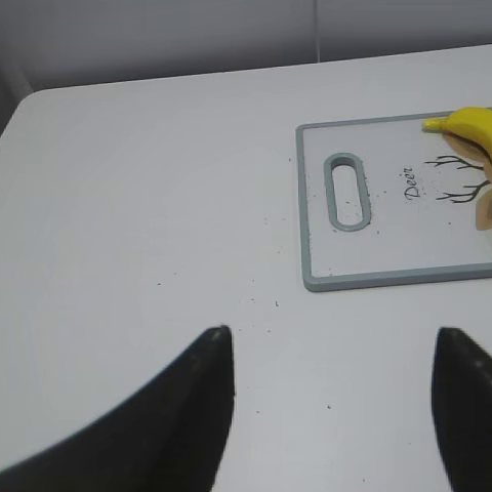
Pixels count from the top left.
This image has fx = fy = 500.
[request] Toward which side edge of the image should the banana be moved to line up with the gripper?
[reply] left
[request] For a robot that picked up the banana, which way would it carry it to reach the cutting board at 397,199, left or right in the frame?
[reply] left
